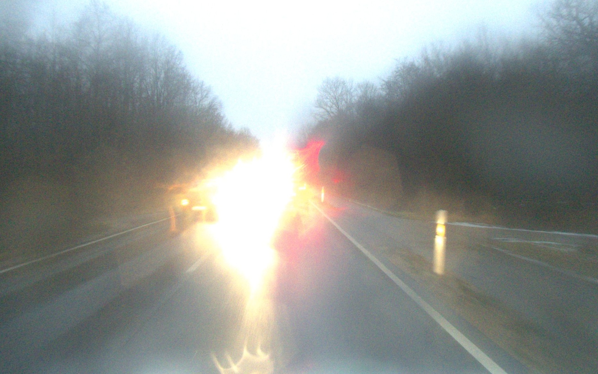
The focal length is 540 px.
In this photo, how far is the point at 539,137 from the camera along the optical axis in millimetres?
31777

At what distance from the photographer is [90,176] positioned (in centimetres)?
3383

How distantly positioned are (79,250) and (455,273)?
8.65 meters

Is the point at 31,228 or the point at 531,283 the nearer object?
the point at 531,283

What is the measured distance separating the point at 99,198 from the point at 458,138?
2273 centimetres

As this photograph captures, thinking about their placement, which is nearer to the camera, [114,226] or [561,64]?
[114,226]

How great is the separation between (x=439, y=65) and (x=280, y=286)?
25.7 m

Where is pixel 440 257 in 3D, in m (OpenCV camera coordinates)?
(2.46, 1.17, 9.46)

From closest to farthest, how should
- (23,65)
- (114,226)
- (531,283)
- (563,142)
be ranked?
(531,283), (114,226), (23,65), (563,142)

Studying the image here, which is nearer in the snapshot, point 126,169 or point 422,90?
point 422,90

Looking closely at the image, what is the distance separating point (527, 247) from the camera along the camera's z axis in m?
15.1

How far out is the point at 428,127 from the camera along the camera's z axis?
3825 centimetres

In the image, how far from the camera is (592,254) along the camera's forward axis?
14838 millimetres

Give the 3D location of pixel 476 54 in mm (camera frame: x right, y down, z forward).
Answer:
(8836, -6262, 26943)

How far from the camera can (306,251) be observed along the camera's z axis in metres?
24.3

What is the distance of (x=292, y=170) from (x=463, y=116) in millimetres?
12415

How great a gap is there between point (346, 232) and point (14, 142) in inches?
554

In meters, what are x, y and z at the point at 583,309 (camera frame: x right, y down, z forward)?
(3.91, 1.60, 7.48)

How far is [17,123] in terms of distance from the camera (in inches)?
811

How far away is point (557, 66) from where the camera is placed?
97.4 feet

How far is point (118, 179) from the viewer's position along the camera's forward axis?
115 ft

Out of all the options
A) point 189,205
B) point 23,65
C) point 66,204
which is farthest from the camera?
point 66,204

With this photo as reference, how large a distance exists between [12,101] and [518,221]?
67.1ft
